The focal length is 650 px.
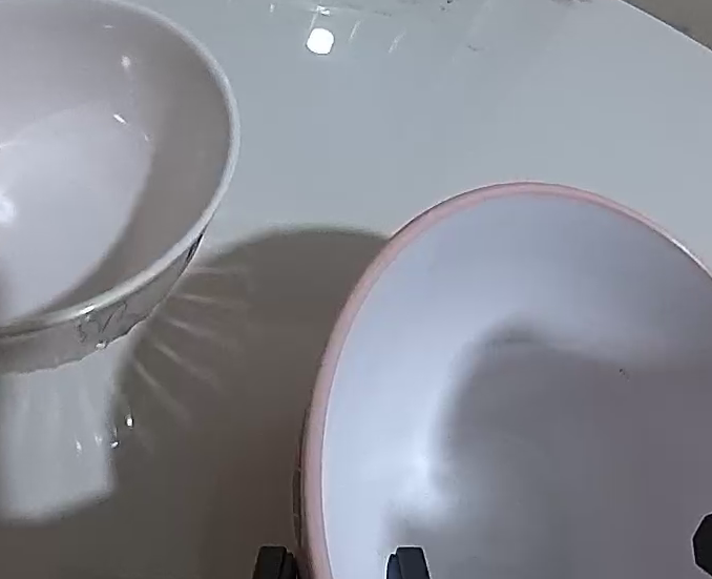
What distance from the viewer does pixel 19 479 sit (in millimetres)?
156

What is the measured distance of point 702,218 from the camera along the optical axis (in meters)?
0.33

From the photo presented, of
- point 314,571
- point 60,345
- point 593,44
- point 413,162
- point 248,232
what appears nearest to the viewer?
point 314,571

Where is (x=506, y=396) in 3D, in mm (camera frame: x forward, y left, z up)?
(194, -47, -32)

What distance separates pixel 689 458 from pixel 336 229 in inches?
5.65

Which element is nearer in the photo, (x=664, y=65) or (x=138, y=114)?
(x=138, y=114)

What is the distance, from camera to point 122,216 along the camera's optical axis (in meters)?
0.20

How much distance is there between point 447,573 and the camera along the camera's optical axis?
177mm

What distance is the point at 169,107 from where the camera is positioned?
179mm

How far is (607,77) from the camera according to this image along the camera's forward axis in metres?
0.36

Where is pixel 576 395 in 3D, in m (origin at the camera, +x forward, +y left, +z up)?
(0.194, -0.070, -0.032)

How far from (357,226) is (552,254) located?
8.7 cm

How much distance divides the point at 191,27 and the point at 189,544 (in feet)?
0.69

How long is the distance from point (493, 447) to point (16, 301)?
0.16 metres

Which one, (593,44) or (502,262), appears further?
(593,44)

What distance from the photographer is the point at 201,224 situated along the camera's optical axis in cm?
14.0

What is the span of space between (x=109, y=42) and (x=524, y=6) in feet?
0.91

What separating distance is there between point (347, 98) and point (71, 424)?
17.3 centimetres

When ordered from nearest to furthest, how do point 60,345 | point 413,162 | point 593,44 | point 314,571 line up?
point 314,571 → point 60,345 → point 413,162 → point 593,44

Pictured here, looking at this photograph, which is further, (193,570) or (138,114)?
(138,114)

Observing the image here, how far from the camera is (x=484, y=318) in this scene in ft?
0.58

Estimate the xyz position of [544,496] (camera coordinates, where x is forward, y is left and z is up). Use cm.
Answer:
(19.6, -6.2, -6.6)

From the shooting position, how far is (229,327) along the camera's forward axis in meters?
0.20
